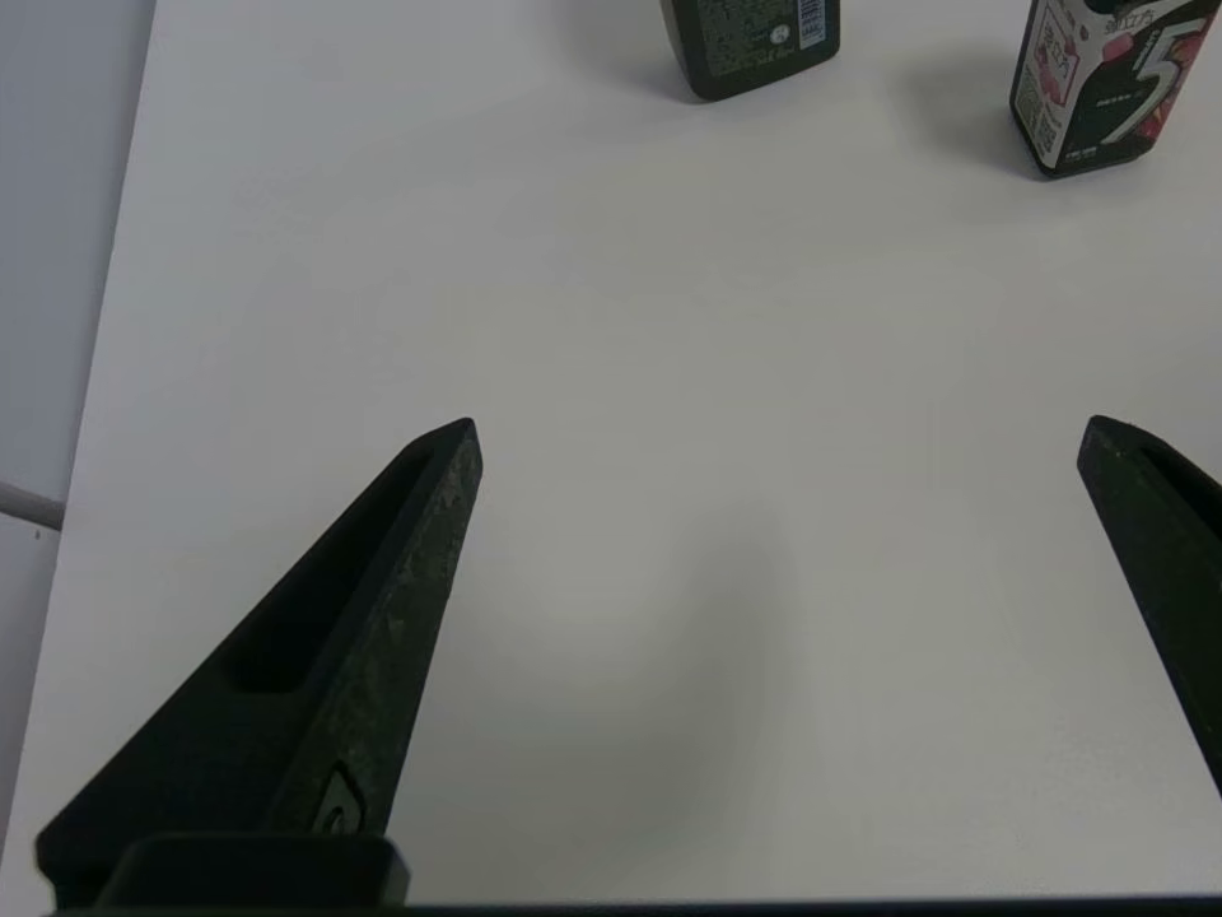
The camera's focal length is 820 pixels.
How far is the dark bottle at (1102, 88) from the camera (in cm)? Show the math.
True size ≈ 5.3 cm
Edges: (1012, 88), (1179, 88)
Apparent size = 1179 - 1012 = 167 px
Depth = focal length * true size / apparent size = 820 * 5.3 / 167 = 26.0 cm
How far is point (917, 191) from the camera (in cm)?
29.8
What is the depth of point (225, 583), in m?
0.278
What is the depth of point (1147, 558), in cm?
10.4
